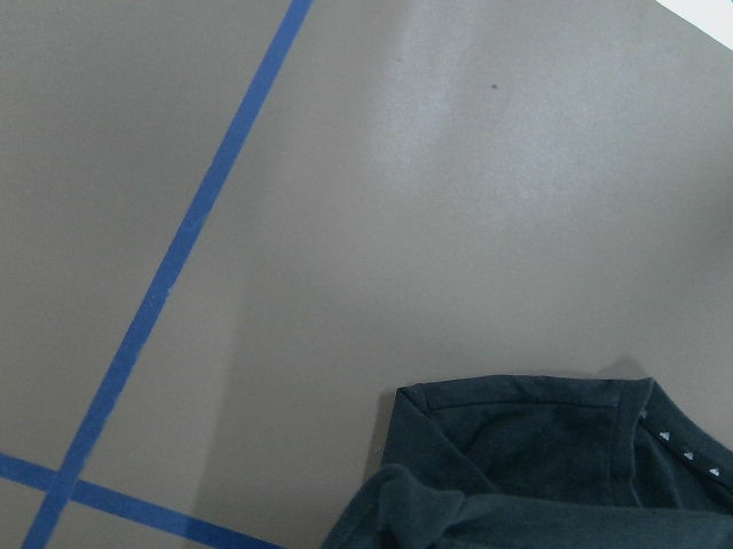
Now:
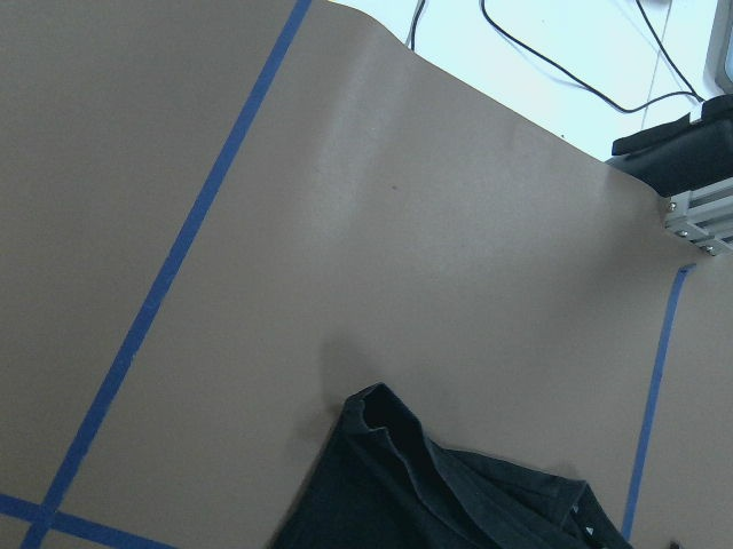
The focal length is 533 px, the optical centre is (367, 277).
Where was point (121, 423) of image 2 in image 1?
[156, 373]
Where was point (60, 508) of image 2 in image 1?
[81, 476]
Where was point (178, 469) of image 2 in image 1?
[225, 432]
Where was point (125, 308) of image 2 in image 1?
[158, 229]
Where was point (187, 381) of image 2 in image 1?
[236, 323]
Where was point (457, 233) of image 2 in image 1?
[571, 147]
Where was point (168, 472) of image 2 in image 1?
[214, 436]
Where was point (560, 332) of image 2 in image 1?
[695, 276]
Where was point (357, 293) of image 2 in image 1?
[447, 219]
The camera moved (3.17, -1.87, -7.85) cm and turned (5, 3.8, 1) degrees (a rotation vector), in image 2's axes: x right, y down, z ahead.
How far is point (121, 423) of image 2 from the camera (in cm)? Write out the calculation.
Same point in image 1: (156, 373)
Lens distortion: small
With the camera's turn undone = (156, 373) rotated by (-5, -3.8, -1) degrees = (111, 430)
Shift in x = 111 − 121 = -10 px
Pixels from centre = 111 − 367 = -256 px
Depth = (focal length × move right − pixels from centre × move ahead) / shift = (533 × 3.17 − (-256) × (-7.85)) / (-10) = (1689.61 − 2009.6) / (-10) = -319.99 / (-10) = 32.0 cm
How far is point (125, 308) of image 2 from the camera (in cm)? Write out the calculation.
Same point in image 1: (158, 229)
Lens distortion: small
With the camera's turn undone = (158, 229) rotated by (-5, -3.8, -1) degrees = (117, 279)
Shift in y = 279 − 308 = -29 px
Pixels from centre = 279 − 277 = 2 px
Depth = (focal length × move down − pixels from centre × move ahead) / shift = (533 × (-1.87) − 2 × (-7.85)) / (-29) = (-996.71 − (-15.7)) / (-29) = -981.01 / (-29) = 33.8 cm
